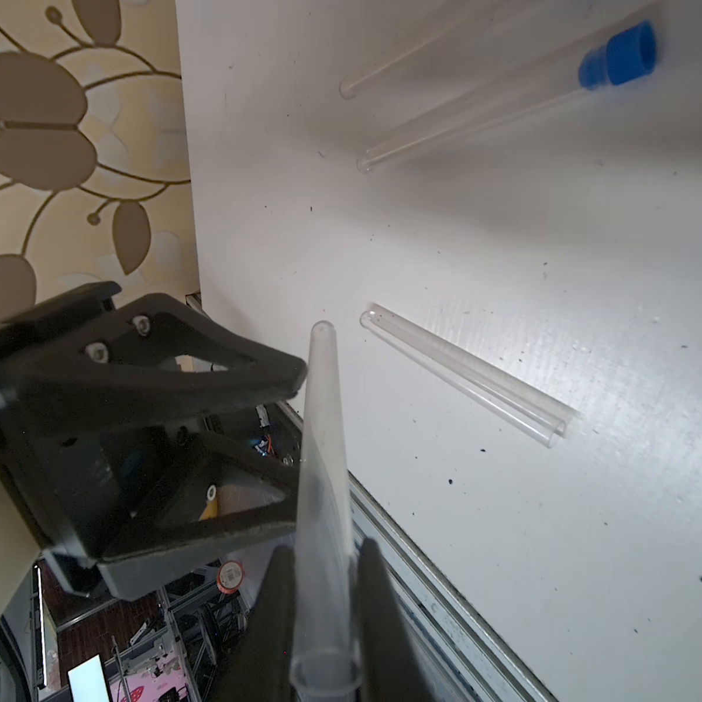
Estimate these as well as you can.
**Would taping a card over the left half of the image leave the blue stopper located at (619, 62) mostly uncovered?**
yes

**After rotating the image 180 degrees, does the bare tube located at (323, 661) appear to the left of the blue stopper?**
no

